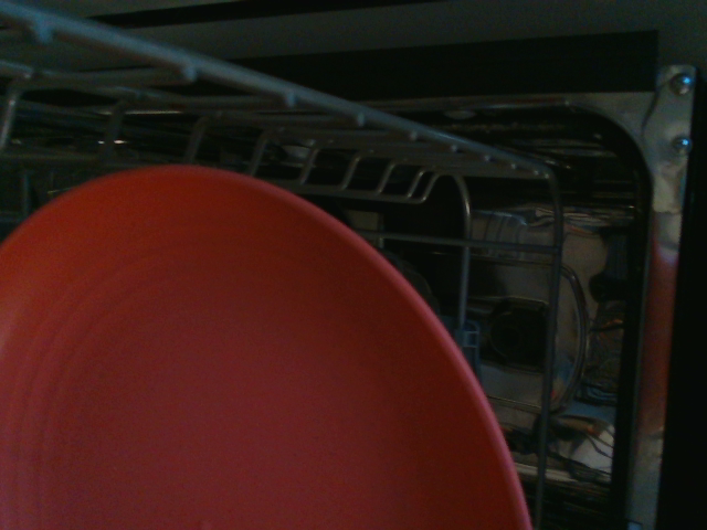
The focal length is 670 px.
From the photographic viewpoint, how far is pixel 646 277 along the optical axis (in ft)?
0.983

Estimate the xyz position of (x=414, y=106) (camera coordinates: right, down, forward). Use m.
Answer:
(0.031, -0.079, 0.348)

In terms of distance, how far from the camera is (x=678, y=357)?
29.4cm

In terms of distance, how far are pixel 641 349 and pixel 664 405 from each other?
0.086 ft

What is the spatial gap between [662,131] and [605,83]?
3.2cm

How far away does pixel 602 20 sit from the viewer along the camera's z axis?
0.297 metres

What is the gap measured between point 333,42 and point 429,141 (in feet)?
0.479

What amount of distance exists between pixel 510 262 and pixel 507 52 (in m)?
0.128

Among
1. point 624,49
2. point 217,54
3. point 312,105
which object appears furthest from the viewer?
point 217,54

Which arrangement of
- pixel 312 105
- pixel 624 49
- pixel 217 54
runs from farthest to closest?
pixel 217 54 > pixel 624 49 > pixel 312 105

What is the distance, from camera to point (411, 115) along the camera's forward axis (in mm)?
360

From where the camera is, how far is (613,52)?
29.6 centimetres

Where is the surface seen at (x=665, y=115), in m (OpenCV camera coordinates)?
(0.133, -0.062, 0.290)

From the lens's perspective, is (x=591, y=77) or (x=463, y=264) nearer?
(x=591, y=77)

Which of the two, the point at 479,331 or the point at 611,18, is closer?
the point at 611,18

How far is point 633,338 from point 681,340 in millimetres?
20

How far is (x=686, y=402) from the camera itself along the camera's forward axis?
29.5 centimetres

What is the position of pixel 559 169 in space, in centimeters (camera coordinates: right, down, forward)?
(10.8, -4.7, 35.5)

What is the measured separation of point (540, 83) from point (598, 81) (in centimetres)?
2.5

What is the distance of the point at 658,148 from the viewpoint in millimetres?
293

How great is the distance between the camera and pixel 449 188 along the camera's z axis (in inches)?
15.80

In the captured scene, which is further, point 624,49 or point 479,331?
point 479,331

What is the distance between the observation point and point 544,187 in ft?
1.226
